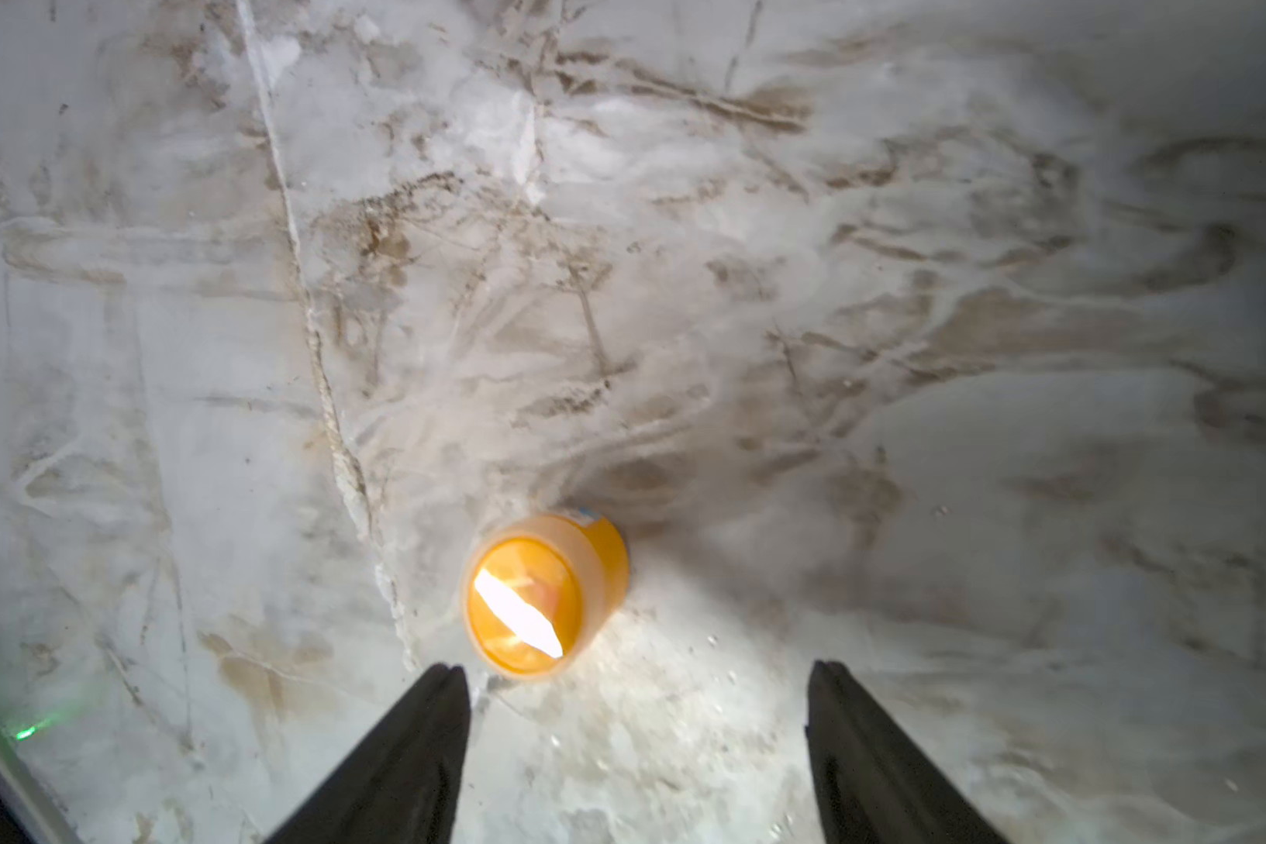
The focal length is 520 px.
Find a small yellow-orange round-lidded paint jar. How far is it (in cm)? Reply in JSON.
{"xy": [547, 571], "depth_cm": 11.8}
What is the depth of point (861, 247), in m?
0.136
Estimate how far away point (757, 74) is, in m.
0.145
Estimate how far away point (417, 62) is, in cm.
17.5
